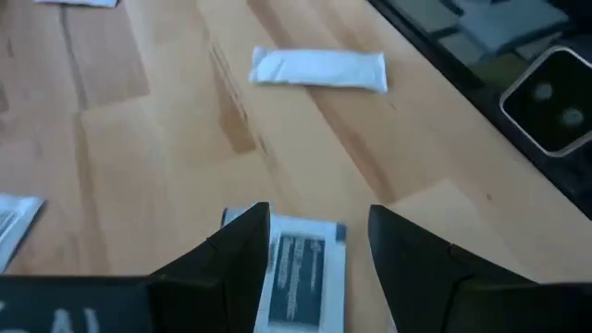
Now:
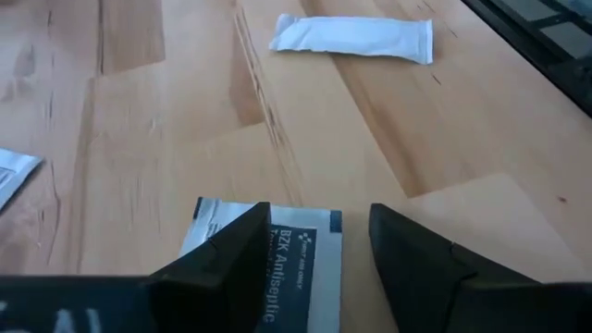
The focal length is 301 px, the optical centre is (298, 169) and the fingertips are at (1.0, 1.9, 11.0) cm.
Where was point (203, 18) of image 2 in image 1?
[180, 50]
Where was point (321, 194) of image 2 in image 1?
[318, 209]
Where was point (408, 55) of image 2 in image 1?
[369, 85]
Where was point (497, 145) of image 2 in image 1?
[441, 158]
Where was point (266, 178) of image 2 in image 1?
[266, 197]
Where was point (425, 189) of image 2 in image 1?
[395, 197]
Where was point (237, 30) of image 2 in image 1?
[215, 62]
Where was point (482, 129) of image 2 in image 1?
[429, 145]
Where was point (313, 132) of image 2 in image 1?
[300, 156]
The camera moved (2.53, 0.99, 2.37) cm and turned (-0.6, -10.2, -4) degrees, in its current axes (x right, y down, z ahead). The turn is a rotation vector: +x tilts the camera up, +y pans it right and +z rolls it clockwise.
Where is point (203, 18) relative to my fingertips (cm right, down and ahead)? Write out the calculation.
Match in image 1: (180, 50)
Lens distortion: small
With the camera's turn undone = (180, 50) rotated by (0.6, 10.2, 4) degrees = (246, 46)
Shift in x = 246 − 203 = 43 px
Pixels from centre = 246 − 298 = -52 px
Depth = (focal length × move right − pixels from centre × move ahead) / shift = (301 × 2.53 − (-52) × 2.37) / 43 = (761.53 − (-123.24)) / 43 = 884.77 / 43 = 20.6 cm
Right of the camera = (x − centre x) × depth / focal length = (203 − 298) × 20.6 / 301 = -6.5 cm
Down from the camera = (y − centre y) × depth / focal length = (18 − 169) × 20.6 / 301 = -10.3 cm
Offset = (right, down, depth) − fingertips = (-6.5, -10.3, 20.6) − (1.0, 1.9, 11.0) = (-7.5, -12.2, 9.6) cm
Between the fingers? no
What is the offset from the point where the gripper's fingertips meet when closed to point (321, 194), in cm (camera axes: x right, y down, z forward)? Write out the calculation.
Match in image 1: (318, 209)
Lens distortion: small
With the camera's turn undone = (318, 209) rotated by (0.6, 10.2, 4) degrees = (370, 210)
Shift in x = 370 − 321 = 49 px
Pixels from centre = 370 − 298 = 72 px
Depth = (focal length × move right − pixels from centre × move ahead) / shift = (301 × 2.53 − 72 × 2.37) / 49 = (761.53 − 170.64) / 49 = 590.89 / 49 = 12.1 cm
Right of the camera = (x − centre x) × depth / focal length = (321 − 298) × 12.1 / 301 = 0.9 cm
Down from the camera = (y − centre y) × depth / focal length = (194 − 169) × 12.1 / 301 = 1.0 cm
Offset = (right, down, depth) − fingertips = (0.9, 1.0, 12.1) − (1.0, 1.9, 11.0) = (-0.1, -0.9, 1.1) cm
Between the fingers? maybe
